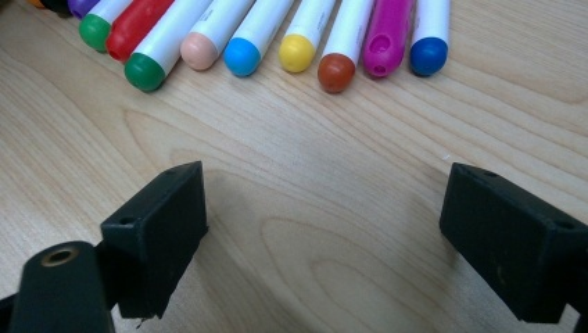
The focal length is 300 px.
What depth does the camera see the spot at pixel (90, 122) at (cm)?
12.3
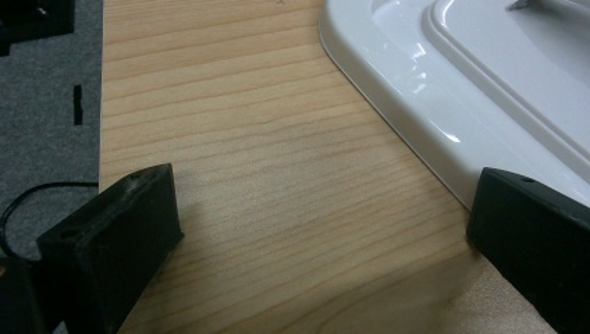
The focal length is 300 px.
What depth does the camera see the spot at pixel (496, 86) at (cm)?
11.8
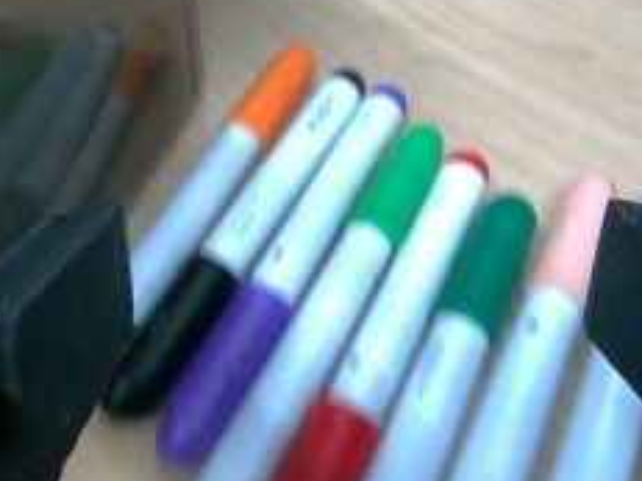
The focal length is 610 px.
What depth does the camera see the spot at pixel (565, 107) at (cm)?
21.6
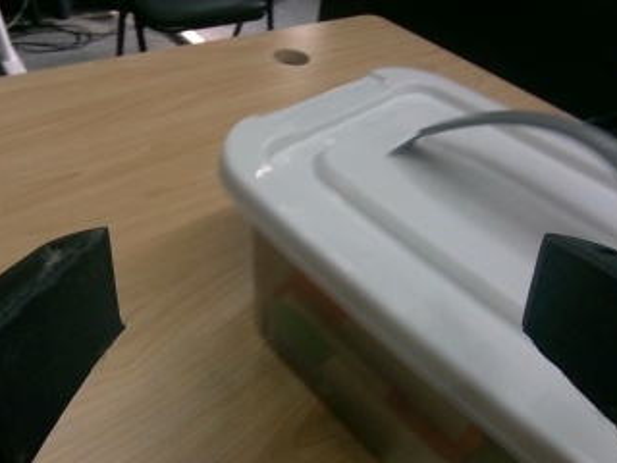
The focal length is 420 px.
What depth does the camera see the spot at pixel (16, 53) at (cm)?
165.5
